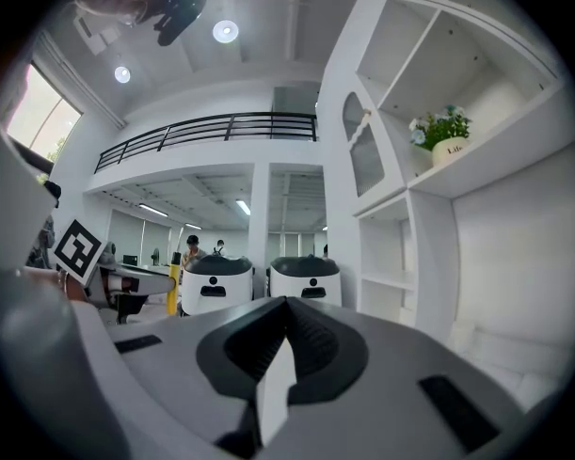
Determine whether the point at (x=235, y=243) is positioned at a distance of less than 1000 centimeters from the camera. Yep.
